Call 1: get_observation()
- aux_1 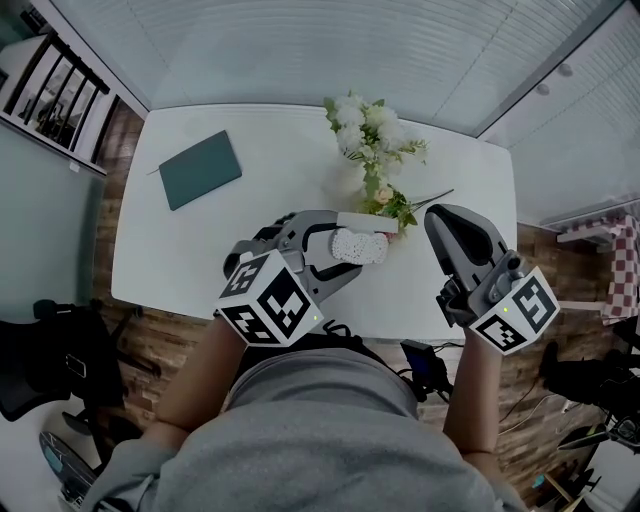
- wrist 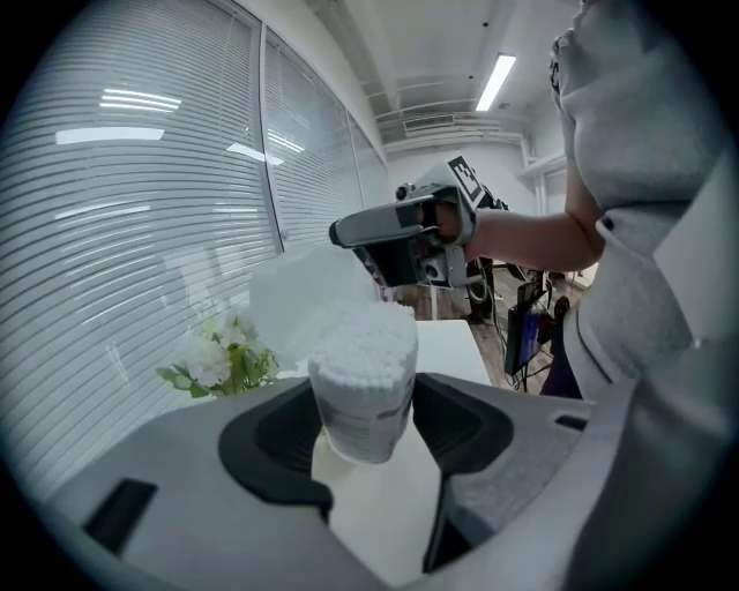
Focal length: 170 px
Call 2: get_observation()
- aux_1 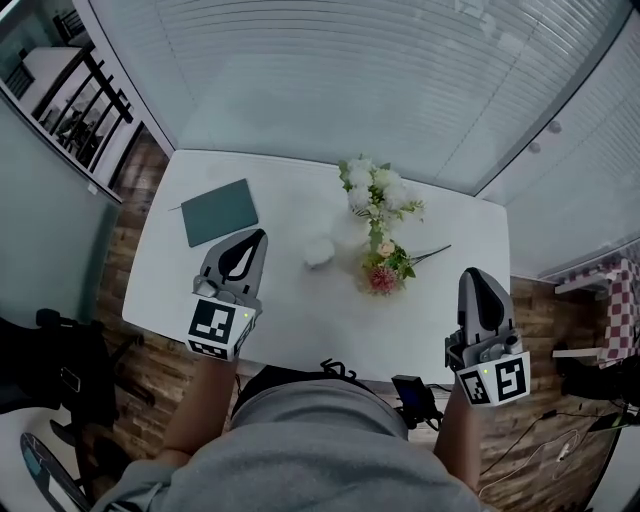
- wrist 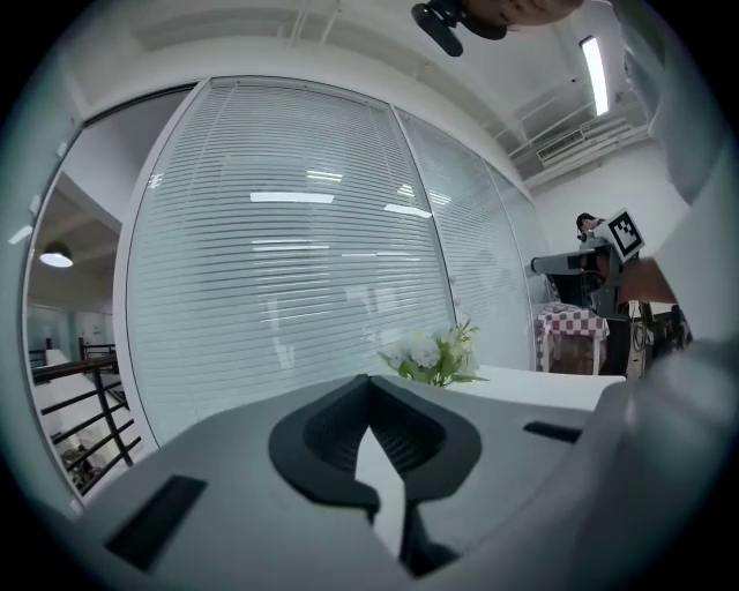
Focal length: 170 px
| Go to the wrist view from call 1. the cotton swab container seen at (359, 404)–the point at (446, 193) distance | 19 centimeters. |
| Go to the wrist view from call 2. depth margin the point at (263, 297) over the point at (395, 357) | 12 centimeters. |
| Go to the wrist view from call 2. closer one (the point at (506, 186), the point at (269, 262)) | The point at (269, 262). |
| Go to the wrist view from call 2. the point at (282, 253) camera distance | 45 centimeters. |
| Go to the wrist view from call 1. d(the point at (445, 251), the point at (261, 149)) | 72 centimeters. |
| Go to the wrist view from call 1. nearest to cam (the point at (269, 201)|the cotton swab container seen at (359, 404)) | The cotton swab container seen at (359, 404). |
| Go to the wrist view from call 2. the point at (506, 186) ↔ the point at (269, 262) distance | 246 centimeters. |
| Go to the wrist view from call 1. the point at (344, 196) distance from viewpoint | 113 centimeters. |
